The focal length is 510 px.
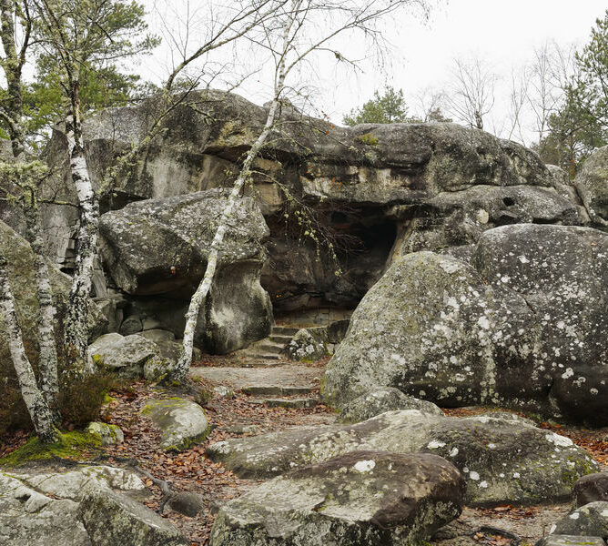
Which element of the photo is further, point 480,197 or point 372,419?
point 480,197

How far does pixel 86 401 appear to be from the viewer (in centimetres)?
646

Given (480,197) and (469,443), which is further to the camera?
(480,197)

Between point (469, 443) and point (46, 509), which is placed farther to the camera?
point (469, 443)

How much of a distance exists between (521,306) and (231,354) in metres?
9.28

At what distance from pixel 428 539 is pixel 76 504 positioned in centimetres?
293

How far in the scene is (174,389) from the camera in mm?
9172

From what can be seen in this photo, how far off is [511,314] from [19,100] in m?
8.03

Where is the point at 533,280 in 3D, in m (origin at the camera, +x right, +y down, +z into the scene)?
(4.10, 0.14, 9.11)

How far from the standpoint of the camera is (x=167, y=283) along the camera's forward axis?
49.0 feet

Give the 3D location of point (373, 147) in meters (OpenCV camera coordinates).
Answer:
(2.63, -4.73, 19.30)

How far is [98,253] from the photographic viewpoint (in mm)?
15750

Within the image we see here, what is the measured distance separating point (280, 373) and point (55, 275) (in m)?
5.76

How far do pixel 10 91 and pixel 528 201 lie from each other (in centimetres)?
1779

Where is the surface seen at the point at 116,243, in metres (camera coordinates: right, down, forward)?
(-5.17, -0.81, 14.07)

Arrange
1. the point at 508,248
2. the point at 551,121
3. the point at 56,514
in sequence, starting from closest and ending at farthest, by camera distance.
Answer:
the point at 56,514 < the point at 508,248 < the point at 551,121

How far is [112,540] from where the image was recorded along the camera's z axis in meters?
3.88

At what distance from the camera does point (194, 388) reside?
9.65m

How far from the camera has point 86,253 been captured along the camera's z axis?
7.77 metres

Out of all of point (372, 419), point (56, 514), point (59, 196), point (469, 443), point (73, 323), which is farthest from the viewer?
point (59, 196)

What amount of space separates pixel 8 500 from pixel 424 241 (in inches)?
645

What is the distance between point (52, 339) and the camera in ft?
19.8

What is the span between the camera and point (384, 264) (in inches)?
875
